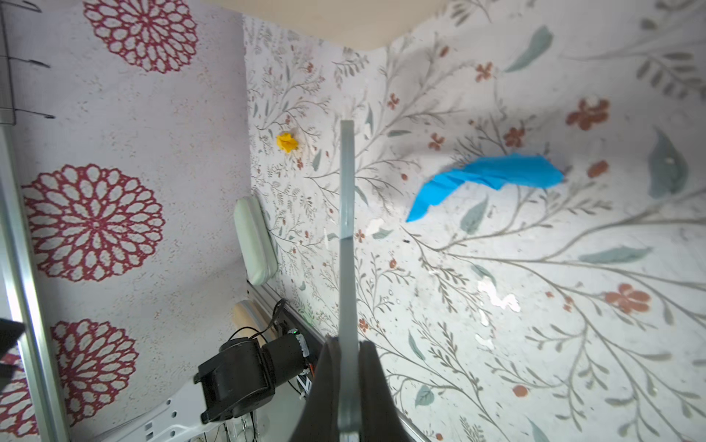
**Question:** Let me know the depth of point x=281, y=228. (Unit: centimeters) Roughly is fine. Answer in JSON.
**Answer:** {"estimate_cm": 47}

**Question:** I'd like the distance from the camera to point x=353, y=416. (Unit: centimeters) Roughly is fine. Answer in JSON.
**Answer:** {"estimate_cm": 7}

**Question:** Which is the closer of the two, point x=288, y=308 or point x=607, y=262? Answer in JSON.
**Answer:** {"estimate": "point x=607, y=262"}

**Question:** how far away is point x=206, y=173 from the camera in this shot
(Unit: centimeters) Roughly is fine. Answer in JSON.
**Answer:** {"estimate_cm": 58}

